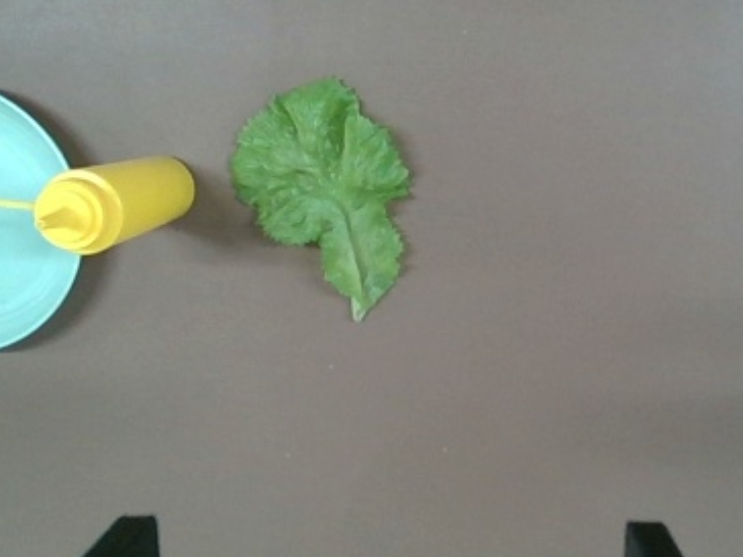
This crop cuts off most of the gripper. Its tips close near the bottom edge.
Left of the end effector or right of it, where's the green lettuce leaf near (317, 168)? left
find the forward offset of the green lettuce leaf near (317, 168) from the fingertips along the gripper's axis 40.3 cm
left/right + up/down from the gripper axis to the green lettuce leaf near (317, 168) 8.0 cm left, then 7.3 cm up
